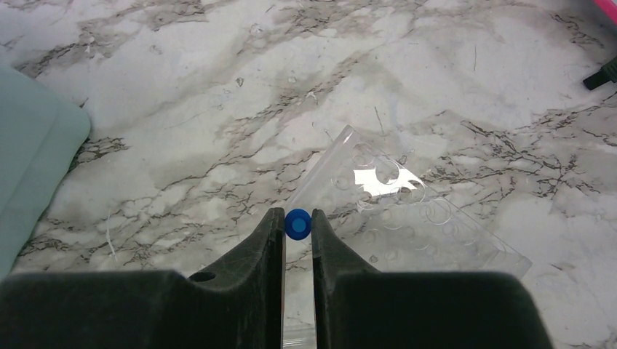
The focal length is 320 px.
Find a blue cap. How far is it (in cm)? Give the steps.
Pixel: (298, 217)
Endpoints: (297, 209), (297, 240)
Size in pixels = 240 - 209 = 31 px
Real size ≈ 1.3 cm
Distance from the camera = focal length · real size / size in pixels = 320 · 1.3 / 31 = 13.4 cm
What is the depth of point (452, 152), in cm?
22.2
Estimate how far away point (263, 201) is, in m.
0.232
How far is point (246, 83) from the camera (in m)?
0.245
